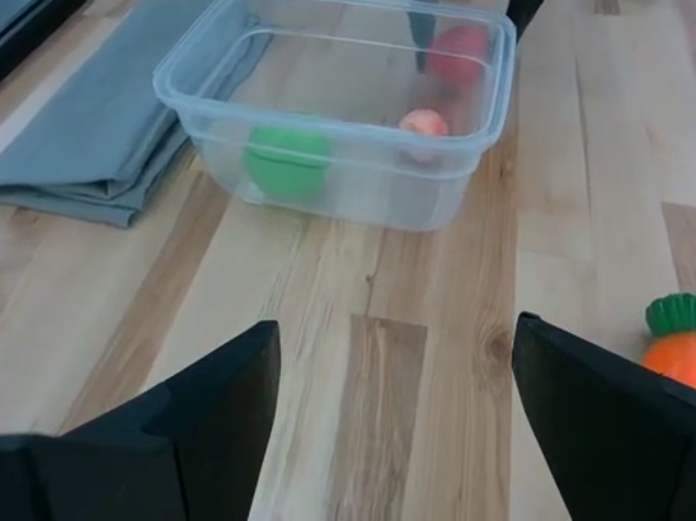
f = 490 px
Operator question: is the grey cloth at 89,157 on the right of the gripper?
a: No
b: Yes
a
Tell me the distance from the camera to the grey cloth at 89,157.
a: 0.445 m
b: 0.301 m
b
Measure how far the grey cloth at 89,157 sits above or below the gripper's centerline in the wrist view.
Up by 0.009 m
